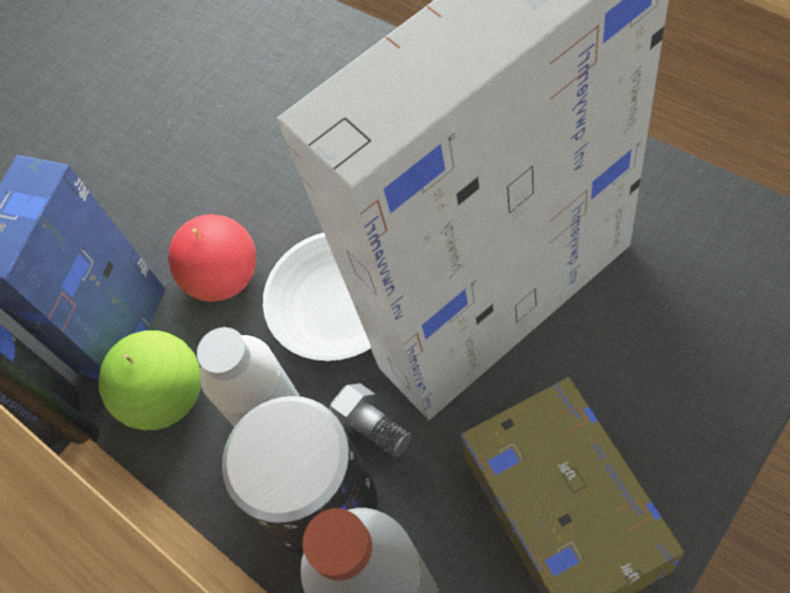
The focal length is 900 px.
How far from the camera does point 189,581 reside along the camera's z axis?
0.293 m

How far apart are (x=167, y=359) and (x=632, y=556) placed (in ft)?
1.062

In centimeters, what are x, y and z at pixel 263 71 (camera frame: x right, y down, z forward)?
(-11.7, -19.9, 80.1)

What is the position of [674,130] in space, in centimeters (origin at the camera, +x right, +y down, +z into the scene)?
(44.7, -26.4, 143.9)

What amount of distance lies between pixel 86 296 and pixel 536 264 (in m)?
0.301

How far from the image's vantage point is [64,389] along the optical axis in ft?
2.139

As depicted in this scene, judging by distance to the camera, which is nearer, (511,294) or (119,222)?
(511,294)

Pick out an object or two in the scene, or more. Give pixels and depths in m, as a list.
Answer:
- box (69, 267): 0.586 m

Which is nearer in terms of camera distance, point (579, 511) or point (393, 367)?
point (579, 511)

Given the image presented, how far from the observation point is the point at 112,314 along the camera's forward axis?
64.3 centimetres

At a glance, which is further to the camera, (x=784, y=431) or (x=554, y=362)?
(x=784, y=431)

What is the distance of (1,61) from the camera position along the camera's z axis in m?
0.857

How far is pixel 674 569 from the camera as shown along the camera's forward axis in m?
0.557

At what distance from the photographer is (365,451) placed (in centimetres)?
62.2

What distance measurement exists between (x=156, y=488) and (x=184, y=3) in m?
0.471

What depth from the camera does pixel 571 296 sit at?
0.652 m

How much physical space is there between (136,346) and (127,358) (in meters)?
0.017

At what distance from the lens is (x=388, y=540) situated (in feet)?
1.450
